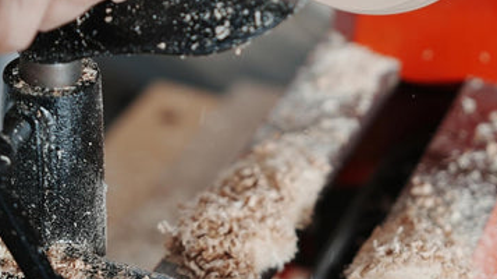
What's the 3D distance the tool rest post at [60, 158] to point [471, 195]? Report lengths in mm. About 244 mm
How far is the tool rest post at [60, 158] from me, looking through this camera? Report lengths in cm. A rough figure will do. About 60 cm
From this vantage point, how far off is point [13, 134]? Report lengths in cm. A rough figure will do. About 57 cm
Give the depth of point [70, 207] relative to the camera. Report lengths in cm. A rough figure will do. About 61 cm
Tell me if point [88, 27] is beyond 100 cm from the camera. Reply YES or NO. NO
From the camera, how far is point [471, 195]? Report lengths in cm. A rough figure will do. About 73 cm
